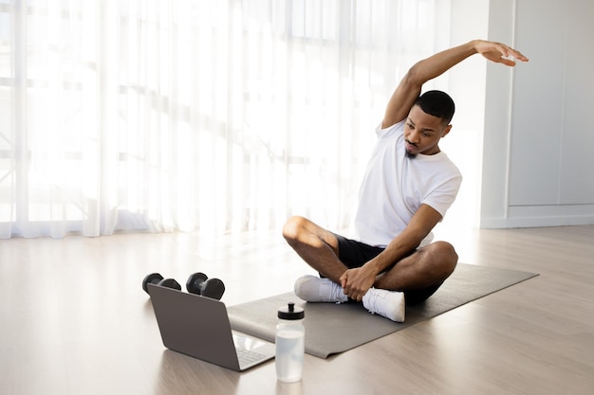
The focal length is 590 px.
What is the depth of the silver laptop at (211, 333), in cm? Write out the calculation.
Opposite edges: (154, 312), (274, 351)
Real size ≈ 32.0 cm
Size in pixels = √((274 − 154)² + (351 − 312)²) = 126 px
Depth = focal length × real size / size in pixels = 590 × 32.0 / 126 = 149.8 cm
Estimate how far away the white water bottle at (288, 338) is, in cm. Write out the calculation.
Opposite edges: (290, 302), (290, 383)
Real size ≈ 19.1 cm
Size in pixels = 383 − 302 = 81 px
Depth = focal length × real size / size in pixels = 590 × 19.1 / 81 = 139.1 cm
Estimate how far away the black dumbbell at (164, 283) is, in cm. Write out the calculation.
Opposite edges: (142, 288), (180, 284)
Real size ≈ 13.8 cm
Size in pixels = √((180 − 142)² + (288 − 284)²) = 38 px
Depth = focal length × real size / size in pixels = 590 × 13.8 / 38 = 214.3 cm
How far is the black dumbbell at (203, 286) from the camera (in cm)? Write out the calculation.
Opposite edges: (186, 281), (225, 290)
Real size ≈ 13.5 cm
Size in pixels = √((225 − 186)² + (290 − 281)²) = 40 px
Depth = focal length × real size / size in pixels = 590 × 13.5 / 40 = 199.1 cm
